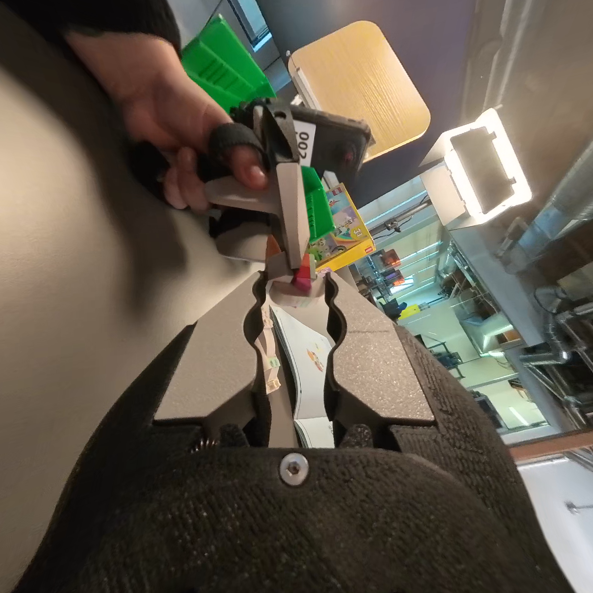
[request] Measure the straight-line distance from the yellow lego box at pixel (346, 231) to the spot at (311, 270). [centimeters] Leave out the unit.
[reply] 41.9
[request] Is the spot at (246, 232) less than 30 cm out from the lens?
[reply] Yep
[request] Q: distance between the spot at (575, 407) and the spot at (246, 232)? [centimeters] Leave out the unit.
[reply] 586.9
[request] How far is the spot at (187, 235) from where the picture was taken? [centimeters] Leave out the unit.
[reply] 21.0
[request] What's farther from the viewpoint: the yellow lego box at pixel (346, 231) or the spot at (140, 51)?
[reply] yellow lego box at pixel (346, 231)
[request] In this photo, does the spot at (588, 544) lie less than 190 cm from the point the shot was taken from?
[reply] Nope
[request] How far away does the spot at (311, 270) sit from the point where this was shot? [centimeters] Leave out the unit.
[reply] 14.0
